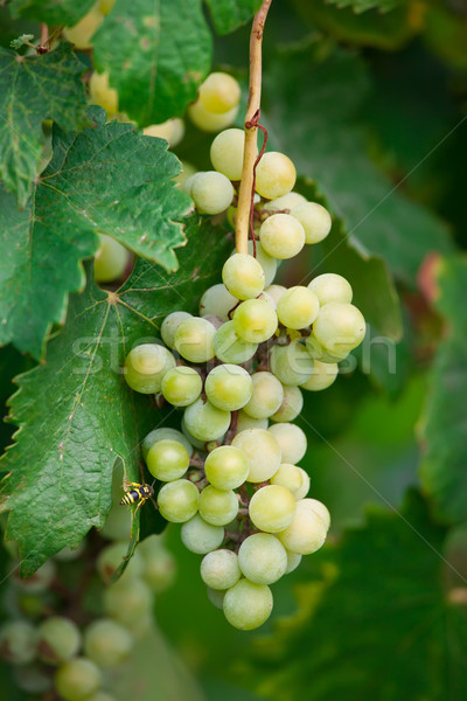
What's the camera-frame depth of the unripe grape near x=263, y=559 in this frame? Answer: around 34.6 cm
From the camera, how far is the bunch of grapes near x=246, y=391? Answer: around 34.8 cm
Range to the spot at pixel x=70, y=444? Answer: around 35.5 cm
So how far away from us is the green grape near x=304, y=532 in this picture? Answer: around 35.3 cm
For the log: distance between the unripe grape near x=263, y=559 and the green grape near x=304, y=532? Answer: around 1.7 cm
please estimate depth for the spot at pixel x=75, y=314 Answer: around 36.1 cm
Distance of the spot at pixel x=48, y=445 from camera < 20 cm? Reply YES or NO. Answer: NO
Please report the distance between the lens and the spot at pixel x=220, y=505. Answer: around 35.0 cm
